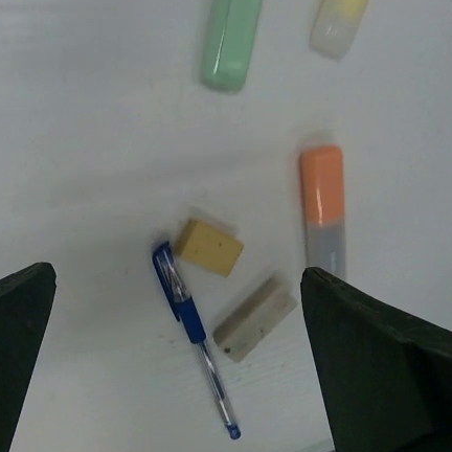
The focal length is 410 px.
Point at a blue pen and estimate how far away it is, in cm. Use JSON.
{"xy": [179, 298], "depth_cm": 23.1}
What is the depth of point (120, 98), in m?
0.20
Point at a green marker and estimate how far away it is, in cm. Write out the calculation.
Pixel: (238, 0)
Edges: (209, 22), (255, 32)
Size in pixels = √((255 - 209)² + (32 - 22)²) = 47 px
Physical size ≈ 2.2 cm
Depth = focal length × physical size / size in pixels = 410 × 2.2 / 47 = 19.2 cm
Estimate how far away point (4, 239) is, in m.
0.20
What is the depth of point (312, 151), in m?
0.23
